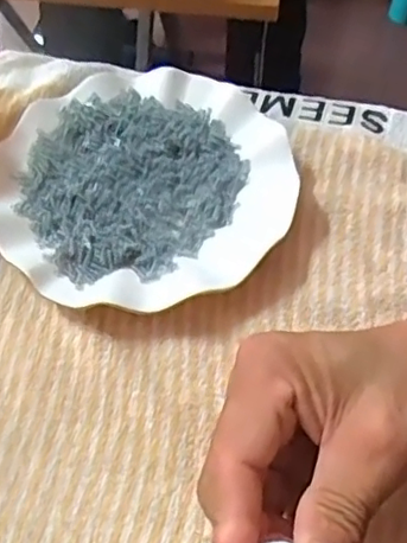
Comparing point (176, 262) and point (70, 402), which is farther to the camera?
point (176, 262)

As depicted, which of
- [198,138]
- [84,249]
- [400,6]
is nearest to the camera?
[84,249]

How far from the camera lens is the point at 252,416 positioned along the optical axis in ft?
0.84

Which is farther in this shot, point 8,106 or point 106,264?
point 8,106

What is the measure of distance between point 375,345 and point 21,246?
8.23 inches

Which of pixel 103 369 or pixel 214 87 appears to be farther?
pixel 214 87

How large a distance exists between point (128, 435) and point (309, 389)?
0.398 ft

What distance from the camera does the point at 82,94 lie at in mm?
458

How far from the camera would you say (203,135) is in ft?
1.46

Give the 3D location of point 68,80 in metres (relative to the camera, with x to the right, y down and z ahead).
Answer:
(-0.096, -0.137, 0.484)

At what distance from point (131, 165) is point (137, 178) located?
0.033 ft

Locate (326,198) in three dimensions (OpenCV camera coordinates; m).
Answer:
(0.077, -0.046, 0.439)

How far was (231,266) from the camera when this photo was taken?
15.24 inches

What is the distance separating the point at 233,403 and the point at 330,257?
0.17 metres

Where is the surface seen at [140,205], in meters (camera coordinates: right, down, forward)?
(-0.038, -0.040, 0.417)

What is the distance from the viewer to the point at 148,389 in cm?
35.8

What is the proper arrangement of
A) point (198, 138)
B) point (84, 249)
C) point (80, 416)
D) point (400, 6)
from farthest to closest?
point (400, 6)
point (198, 138)
point (84, 249)
point (80, 416)

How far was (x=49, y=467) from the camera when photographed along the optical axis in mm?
339

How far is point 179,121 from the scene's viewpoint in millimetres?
453

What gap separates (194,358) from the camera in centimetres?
37.1

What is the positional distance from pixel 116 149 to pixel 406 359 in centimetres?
23.8

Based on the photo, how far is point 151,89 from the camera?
1.523 feet

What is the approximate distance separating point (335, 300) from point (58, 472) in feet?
0.57
